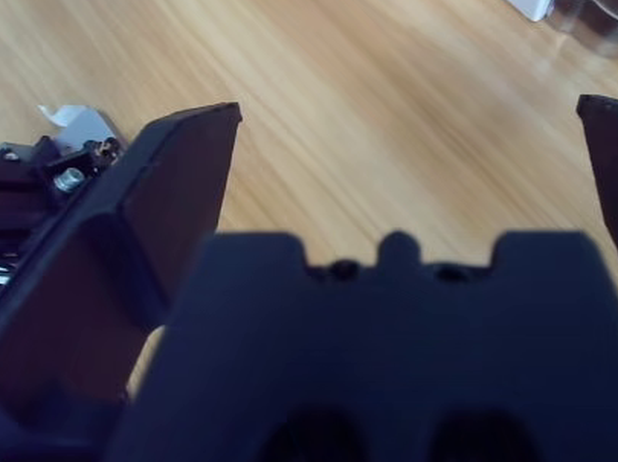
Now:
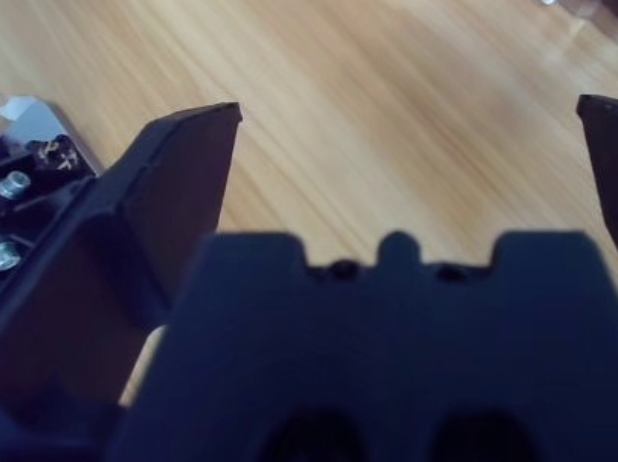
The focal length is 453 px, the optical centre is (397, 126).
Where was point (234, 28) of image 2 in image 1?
[264, 44]
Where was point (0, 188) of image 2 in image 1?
[58, 182]
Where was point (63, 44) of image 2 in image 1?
[111, 60]
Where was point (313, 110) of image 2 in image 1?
[334, 114]
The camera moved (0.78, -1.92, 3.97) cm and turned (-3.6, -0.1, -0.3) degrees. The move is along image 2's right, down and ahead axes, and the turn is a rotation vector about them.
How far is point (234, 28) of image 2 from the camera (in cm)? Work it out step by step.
Same point in image 1: (264, 44)
Lens distortion: small
Without the rotation = (264, 44) rotated by (3.6, 0.1, 0.3) degrees = (264, 14)
Shift in x = 264 - 234 = 30 px
Pixels from centre = 264 - 397 = -133 px
Depth = (focal length * move right - pixels from centre * move ahead) / shift = (453 * 0.78 - (-133) * 3.97) / 30 = (353.34 - (-528.01)) / 30 = 881.35 / 30 = 29.4 cm
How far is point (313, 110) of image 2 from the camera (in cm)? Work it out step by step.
Same point in image 1: (334, 114)
Lens distortion: small
Without the rotation = (334, 114) rotated by (3.6, 0.1, 0.3) degrees = (335, 85)
Shift in y = 85 - 110 = -25 px
Pixels from centre = 85 - 126 = -41 px
Depth = (focal length * move down - pixels from centre * move ahead) / shift = (453 * (-1.92) - (-41) * 3.97) / (-25) = (-869.76 - (-162.77)) / (-25) = -706.99 / (-25) = 28.3 cm
